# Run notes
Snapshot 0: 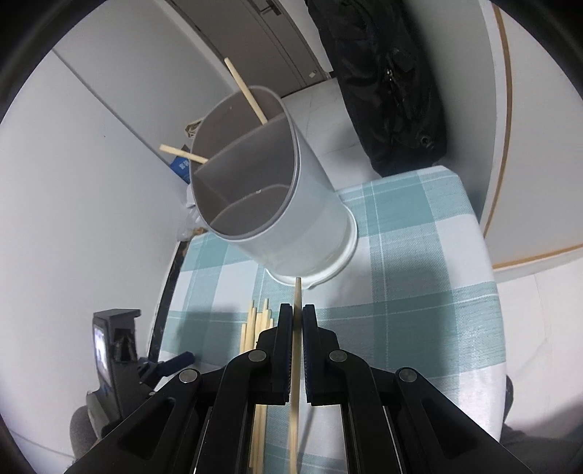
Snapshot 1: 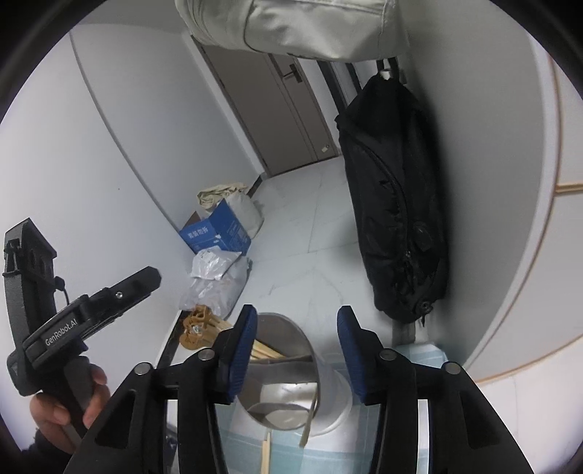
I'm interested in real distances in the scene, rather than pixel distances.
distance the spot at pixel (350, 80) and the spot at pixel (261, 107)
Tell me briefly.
About 931 millimetres.
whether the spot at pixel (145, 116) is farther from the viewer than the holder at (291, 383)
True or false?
true
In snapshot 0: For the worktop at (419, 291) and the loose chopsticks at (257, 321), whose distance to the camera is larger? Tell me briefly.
The loose chopsticks, by depth.
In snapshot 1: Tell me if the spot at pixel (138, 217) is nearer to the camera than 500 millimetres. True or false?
false
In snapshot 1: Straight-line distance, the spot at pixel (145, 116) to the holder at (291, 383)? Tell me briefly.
Close to 1702 millimetres.
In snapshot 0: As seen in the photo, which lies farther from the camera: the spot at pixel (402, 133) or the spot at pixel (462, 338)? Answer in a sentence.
The spot at pixel (402, 133) is farther.
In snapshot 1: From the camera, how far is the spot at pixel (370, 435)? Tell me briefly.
About 215 millimetres.
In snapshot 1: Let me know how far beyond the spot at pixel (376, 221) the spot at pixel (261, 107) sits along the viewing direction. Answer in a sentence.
The gap is 1649 millimetres.
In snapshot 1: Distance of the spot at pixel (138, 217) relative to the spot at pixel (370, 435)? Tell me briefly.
Roughly 1353 millimetres in a straight line.
